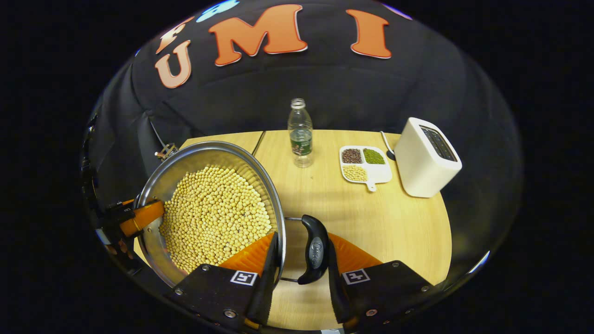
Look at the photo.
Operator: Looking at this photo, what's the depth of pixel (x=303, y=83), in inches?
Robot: 18.0 in.
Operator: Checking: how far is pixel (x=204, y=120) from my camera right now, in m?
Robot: It's 0.618 m away.
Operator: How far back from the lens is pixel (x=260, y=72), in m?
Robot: 0.420 m, roughly.
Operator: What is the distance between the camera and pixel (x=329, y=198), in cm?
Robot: About 40.0 cm from the camera.
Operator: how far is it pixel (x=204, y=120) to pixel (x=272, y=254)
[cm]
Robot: Roughly 79.3 cm in a straight line.
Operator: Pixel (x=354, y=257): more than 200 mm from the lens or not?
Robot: no
